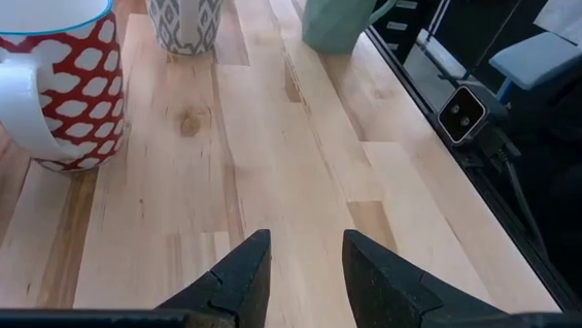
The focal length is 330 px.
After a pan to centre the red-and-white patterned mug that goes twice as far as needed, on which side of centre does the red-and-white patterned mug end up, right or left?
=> right
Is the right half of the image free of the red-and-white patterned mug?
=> yes
